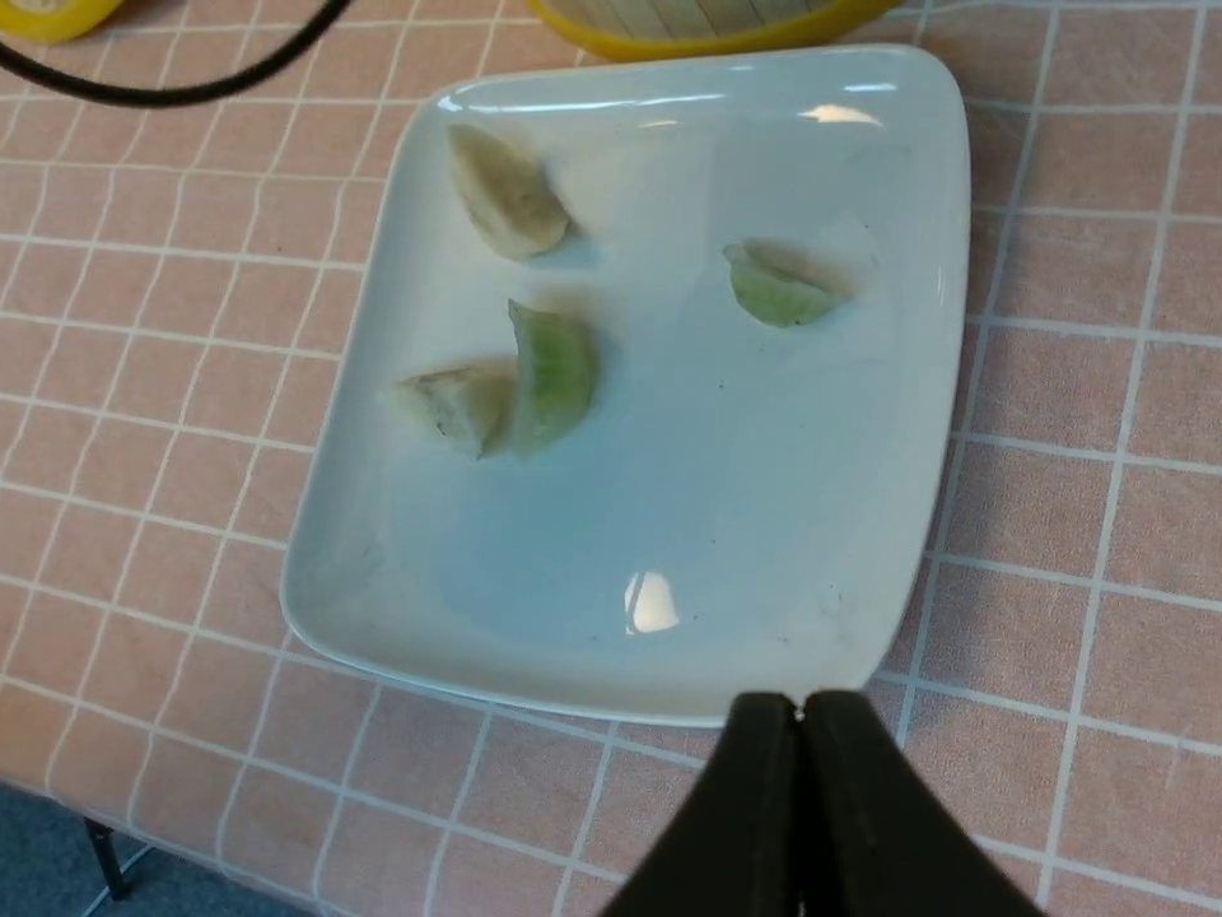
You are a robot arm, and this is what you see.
Compared with the plate at x=653, y=571, is the pale green dumpling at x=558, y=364 the object that calls for a wider grip from the robot hand? No
For a close-range photo scan at the same distance, which of the plate at x=653, y=571 or the pale green dumpling would take fewer shots to cover completely? The pale green dumpling
